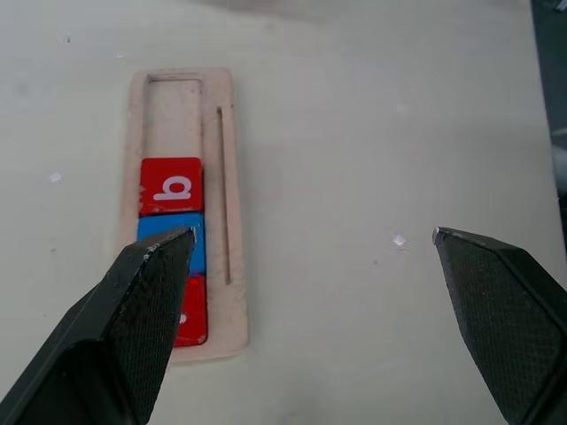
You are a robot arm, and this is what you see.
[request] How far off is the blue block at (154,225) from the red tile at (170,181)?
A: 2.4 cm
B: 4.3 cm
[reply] A: 2.4 cm
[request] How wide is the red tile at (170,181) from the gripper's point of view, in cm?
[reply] 3.1 cm.
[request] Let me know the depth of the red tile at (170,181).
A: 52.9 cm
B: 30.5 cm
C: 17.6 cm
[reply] C: 17.6 cm
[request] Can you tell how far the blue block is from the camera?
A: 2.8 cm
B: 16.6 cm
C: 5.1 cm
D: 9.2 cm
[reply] B: 16.6 cm
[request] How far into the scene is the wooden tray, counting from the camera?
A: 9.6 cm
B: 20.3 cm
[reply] B: 20.3 cm
